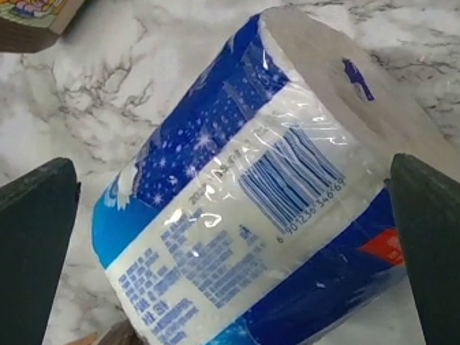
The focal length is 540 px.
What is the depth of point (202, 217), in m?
0.173
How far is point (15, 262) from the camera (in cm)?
10.9
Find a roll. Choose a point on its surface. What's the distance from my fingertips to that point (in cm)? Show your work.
Where the fingertips would meet: at (231, 169), depth ≈ 14.9 cm
Roll: at (245, 231), depth ≈ 16.6 cm
Ahead = object depth - fingertip depth = 16.6 - 14.9 = 1.7 cm
Right of the fingertips ≈ 0.3 cm
Down from the fingertips ≈ 2.1 cm
Distance = √(ahead² + right² + down²) = √(1.7² + 0.3² + 2.1²) = 2.7 cm
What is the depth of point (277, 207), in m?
0.160
